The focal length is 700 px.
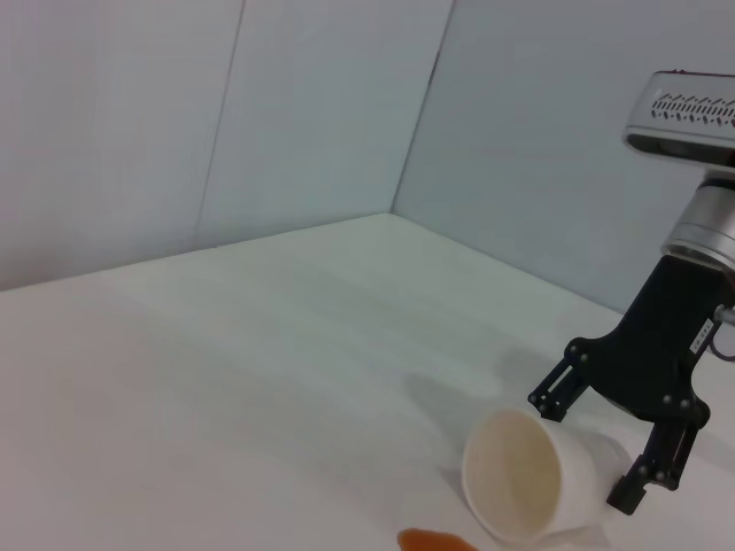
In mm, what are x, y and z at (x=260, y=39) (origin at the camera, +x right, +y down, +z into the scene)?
(-86, -207, 608)

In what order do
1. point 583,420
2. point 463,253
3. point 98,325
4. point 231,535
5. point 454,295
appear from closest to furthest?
point 231,535
point 98,325
point 583,420
point 454,295
point 463,253

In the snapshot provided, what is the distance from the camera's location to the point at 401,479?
410mm

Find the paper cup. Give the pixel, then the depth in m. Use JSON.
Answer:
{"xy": [534, 475], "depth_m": 0.395}

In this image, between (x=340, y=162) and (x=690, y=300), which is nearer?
(x=690, y=300)

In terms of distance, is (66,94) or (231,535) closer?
(231,535)

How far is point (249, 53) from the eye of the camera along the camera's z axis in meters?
0.60

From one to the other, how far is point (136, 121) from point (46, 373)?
0.712ft

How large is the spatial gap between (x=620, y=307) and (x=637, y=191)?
0.462 ft

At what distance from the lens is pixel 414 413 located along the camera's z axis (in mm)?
483

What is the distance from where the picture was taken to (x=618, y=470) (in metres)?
0.41

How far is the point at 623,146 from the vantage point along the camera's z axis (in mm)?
805

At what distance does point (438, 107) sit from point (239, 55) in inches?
14.85

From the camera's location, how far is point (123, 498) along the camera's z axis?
0.33 meters

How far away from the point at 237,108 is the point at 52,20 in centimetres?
19.6

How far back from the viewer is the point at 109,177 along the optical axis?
1.742 feet

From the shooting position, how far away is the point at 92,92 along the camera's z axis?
487 mm

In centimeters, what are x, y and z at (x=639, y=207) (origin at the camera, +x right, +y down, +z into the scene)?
(32.2, -8.3, 81.3)
